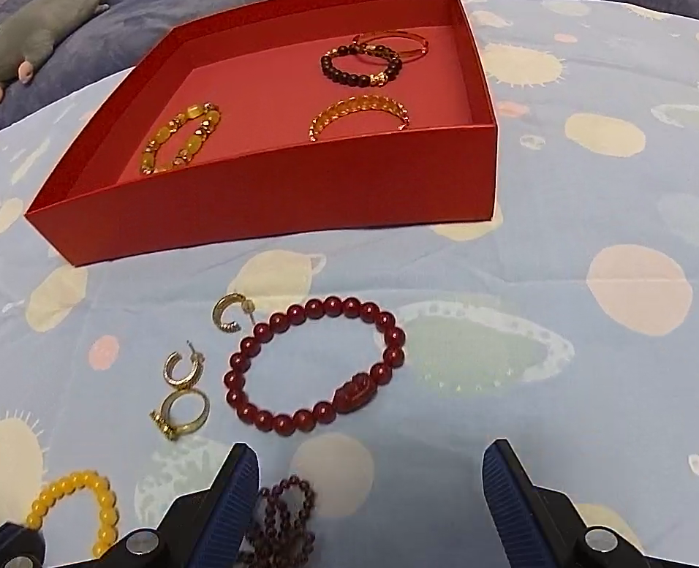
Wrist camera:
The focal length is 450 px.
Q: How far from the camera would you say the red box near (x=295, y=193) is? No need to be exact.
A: approximately 187 millimetres
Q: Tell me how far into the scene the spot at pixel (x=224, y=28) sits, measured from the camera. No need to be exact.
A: approximately 344 millimetres
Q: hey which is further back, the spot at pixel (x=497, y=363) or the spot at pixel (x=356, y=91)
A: the spot at pixel (x=356, y=91)
